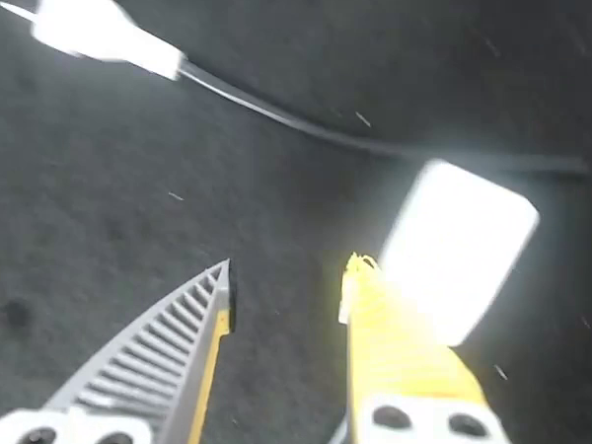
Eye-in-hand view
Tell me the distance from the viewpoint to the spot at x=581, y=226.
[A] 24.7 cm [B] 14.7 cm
B
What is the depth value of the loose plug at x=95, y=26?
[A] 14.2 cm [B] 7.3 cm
A
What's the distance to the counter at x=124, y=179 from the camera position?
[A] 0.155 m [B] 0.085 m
A
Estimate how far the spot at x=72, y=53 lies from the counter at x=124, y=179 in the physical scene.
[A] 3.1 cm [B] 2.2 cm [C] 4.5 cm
C
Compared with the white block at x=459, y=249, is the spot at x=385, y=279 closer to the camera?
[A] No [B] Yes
B
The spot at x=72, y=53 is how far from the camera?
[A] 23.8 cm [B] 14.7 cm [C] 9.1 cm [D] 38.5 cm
B
